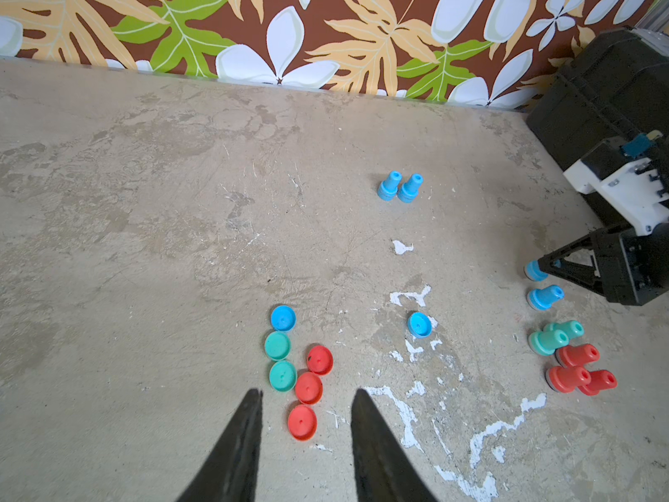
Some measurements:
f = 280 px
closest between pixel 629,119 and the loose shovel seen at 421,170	no loose shovel visible
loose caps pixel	309,388
